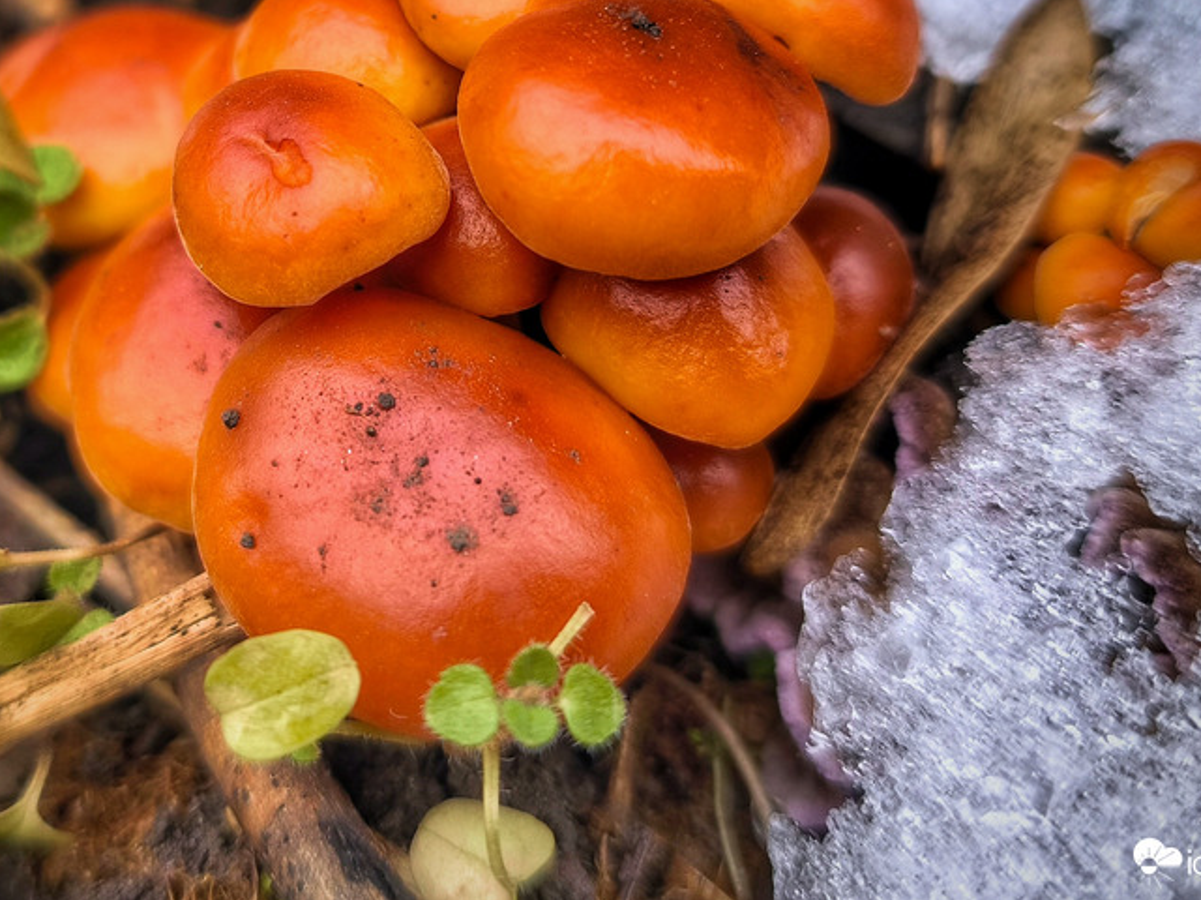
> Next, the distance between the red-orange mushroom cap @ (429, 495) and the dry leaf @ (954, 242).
5.9 centimetres
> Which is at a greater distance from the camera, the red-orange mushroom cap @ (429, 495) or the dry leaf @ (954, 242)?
the dry leaf
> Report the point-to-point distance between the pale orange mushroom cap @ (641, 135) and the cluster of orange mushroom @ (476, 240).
1.9 centimetres
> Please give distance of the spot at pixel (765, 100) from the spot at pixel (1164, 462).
4.6 centimetres
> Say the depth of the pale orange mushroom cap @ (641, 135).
9.5 centimetres
